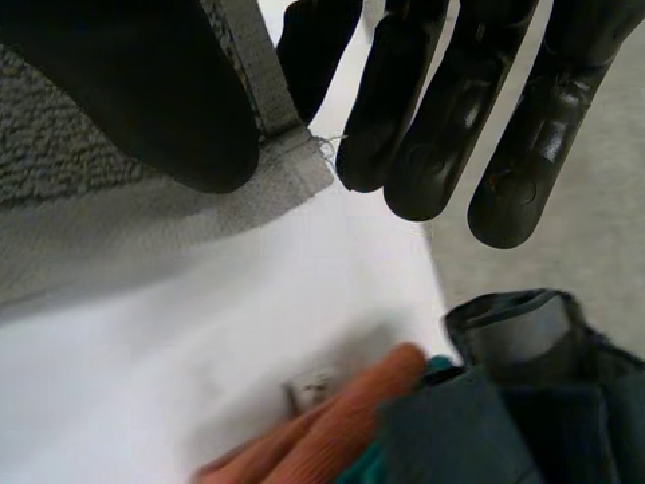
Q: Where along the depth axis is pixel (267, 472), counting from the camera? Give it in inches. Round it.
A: Approx. 9 in
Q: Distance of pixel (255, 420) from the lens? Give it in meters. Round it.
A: Approx. 0.26 m
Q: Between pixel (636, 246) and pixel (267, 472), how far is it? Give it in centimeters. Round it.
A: Approx. 44 cm
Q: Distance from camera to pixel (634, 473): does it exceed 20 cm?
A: Nope
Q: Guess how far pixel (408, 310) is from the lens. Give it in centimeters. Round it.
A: Approx. 48 cm
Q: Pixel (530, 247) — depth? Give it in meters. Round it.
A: Approx. 0.54 m
